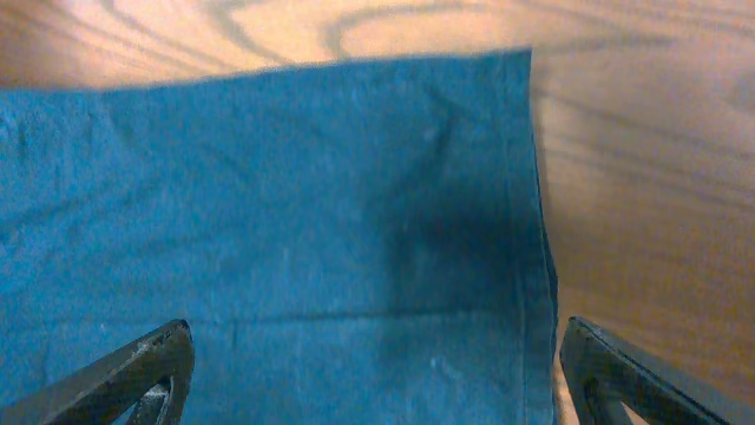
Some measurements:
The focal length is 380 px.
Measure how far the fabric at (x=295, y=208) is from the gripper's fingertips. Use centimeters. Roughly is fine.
I estimate 14 cm.
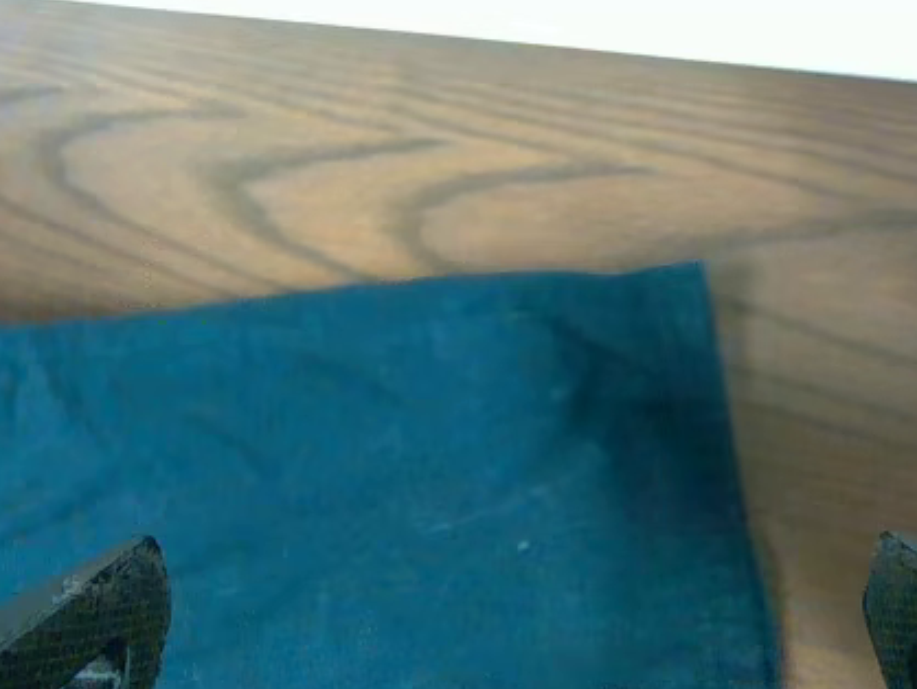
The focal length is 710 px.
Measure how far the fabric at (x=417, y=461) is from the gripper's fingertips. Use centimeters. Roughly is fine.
I estimate 16 cm.
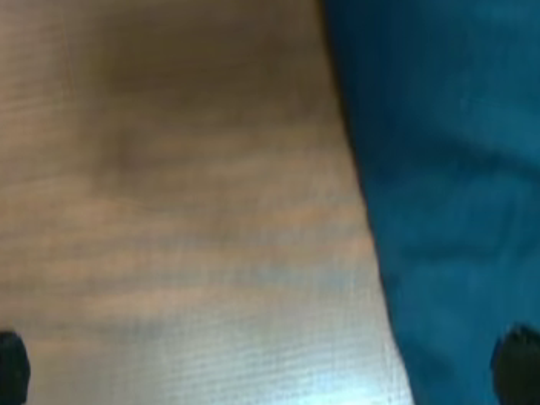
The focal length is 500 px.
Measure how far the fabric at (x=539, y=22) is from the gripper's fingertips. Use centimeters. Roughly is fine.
I estimate 19 cm.
